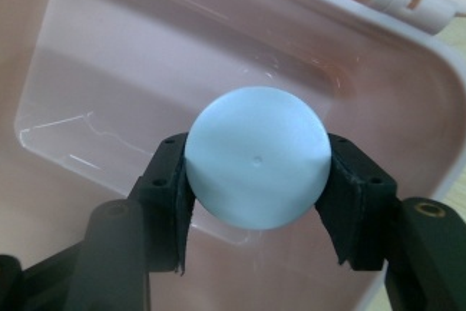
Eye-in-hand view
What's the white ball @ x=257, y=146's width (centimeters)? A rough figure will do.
4 centimeters
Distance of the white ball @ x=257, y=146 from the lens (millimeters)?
84 millimeters
